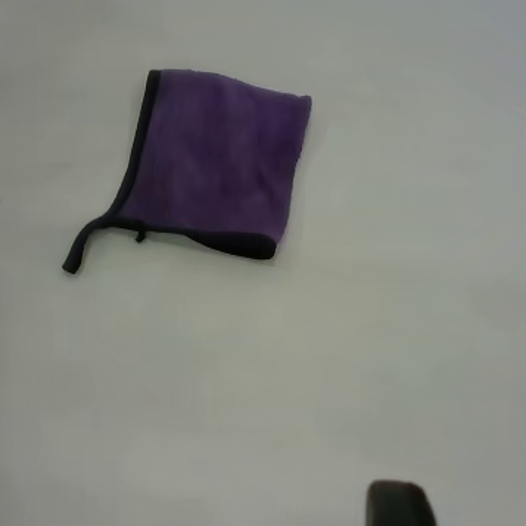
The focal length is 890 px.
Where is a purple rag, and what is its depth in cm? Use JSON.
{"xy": [220, 139], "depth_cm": 58.0}
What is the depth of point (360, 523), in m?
0.469
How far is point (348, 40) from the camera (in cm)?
65.1
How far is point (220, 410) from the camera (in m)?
0.499
